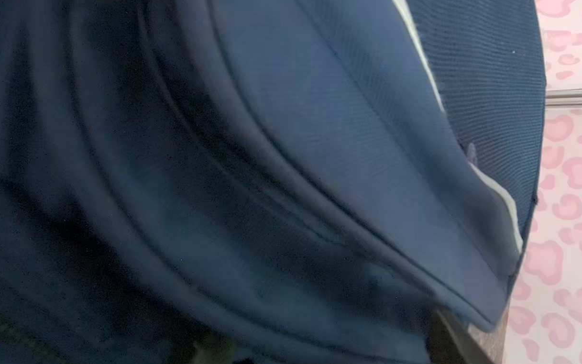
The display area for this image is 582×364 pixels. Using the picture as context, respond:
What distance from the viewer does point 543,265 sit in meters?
0.679

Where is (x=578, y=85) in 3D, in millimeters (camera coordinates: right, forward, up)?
(689, 669, 214)

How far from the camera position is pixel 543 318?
2.155 feet

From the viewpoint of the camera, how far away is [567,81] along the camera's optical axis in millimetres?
671

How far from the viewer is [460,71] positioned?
0.122 m

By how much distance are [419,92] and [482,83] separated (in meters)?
0.077

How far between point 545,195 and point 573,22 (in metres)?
0.369

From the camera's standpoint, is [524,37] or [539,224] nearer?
[524,37]

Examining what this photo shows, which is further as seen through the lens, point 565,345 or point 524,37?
point 565,345

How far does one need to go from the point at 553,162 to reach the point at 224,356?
910 millimetres

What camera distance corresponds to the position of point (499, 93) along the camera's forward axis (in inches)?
5.66

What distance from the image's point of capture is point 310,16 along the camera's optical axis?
2.46 inches

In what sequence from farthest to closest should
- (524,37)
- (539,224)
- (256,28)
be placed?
(539,224) > (524,37) > (256,28)

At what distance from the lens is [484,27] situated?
0.419 feet

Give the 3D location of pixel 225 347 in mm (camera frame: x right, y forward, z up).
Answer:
(-16, 92, -40)

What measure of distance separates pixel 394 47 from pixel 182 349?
0.277 ft

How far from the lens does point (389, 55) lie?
0.239 feet

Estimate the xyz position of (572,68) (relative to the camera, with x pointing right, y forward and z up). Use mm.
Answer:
(637, 631, 239)

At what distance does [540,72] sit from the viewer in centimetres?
16.7

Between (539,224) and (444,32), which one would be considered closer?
(444,32)

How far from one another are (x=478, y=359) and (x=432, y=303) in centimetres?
4.0

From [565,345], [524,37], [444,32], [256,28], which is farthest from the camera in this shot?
[565,345]

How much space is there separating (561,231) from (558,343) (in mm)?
217
